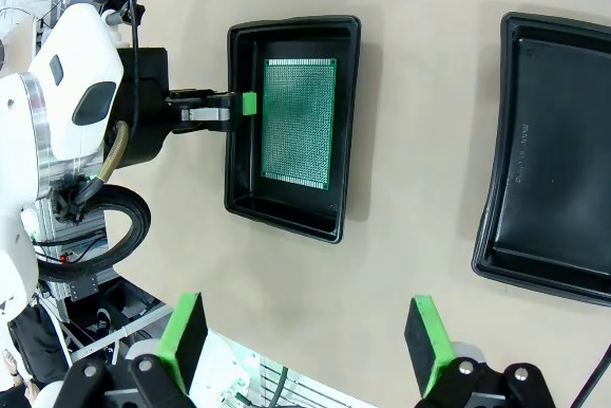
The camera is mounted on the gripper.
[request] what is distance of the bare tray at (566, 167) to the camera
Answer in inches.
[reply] 9.1 inches.
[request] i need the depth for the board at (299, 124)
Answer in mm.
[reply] 353 millimeters or so.
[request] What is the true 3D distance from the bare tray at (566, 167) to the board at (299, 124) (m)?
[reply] I get 0.238 meters.
